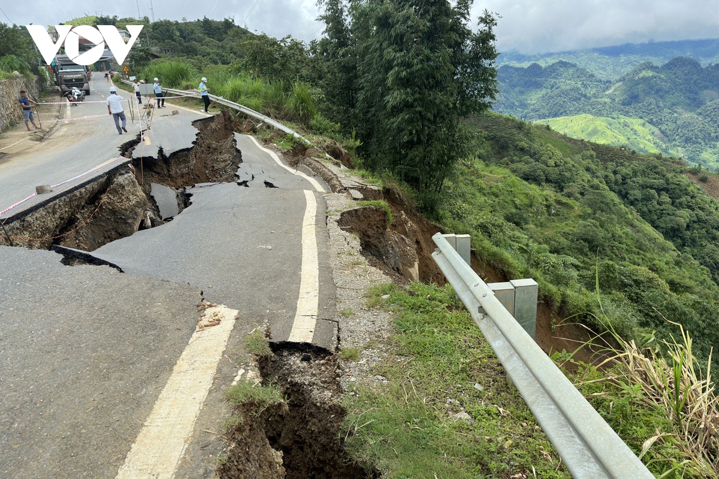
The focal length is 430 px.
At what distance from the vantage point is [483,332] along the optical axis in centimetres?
261

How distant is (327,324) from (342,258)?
144 cm

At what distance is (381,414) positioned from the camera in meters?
2.50

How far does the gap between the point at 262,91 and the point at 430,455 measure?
51.4 feet

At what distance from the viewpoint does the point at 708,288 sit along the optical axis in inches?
1334

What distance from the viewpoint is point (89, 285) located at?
3861 millimetres

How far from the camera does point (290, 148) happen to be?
1192 centimetres

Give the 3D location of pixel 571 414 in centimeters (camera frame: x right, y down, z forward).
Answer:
(84, 69, 171)

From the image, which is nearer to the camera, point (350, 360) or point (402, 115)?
point (350, 360)

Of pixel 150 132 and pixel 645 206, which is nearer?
pixel 150 132

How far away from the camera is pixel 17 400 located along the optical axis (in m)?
2.53

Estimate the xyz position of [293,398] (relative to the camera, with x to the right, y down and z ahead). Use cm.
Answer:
(-42, 102, 277)

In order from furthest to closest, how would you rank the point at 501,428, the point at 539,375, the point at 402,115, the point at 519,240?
the point at 519,240 > the point at 402,115 > the point at 501,428 > the point at 539,375

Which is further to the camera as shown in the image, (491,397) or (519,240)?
(519,240)

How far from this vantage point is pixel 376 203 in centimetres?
716

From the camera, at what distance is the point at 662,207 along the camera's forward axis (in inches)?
2359

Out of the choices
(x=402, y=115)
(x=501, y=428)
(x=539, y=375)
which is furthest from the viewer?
(x=402, y=115)

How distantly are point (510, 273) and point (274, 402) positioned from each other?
418 inches

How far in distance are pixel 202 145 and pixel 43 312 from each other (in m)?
8.68

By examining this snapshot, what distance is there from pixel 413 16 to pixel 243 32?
61300 millimetres

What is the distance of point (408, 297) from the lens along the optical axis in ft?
12.6

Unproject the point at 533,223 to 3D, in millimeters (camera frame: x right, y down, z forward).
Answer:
(17099, -1619, 42625)

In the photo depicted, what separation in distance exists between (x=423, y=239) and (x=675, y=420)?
26.2 ft
